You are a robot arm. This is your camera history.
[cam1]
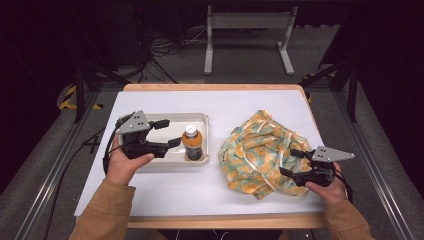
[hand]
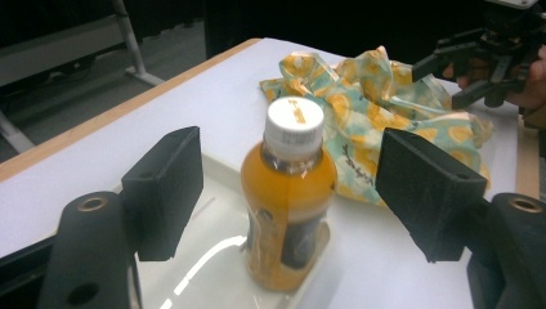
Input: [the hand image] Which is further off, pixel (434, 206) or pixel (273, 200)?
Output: Pixel (273, 200).
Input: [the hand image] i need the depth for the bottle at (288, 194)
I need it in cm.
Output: 15.7 centimeters.
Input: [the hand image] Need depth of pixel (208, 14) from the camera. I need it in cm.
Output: 144.2 centimeters.
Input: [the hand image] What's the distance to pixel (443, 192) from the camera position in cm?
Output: 7.4 centimeters.
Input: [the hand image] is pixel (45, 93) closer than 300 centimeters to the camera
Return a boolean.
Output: True
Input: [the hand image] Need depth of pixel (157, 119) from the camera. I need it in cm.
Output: 42.2 centimeters.
